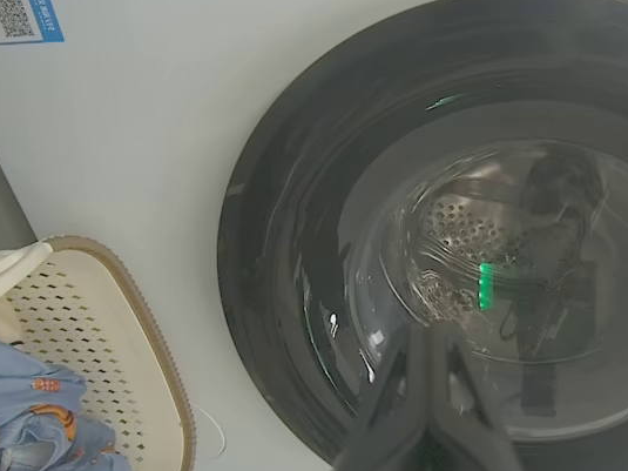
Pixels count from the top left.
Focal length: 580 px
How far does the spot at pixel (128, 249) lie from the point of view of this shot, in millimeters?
542 mm
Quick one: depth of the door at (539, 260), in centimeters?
45.6 cm
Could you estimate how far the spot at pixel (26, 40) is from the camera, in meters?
0.459 m
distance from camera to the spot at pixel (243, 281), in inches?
18.6 in
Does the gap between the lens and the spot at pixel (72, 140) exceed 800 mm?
nope
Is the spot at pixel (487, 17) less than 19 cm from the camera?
nope
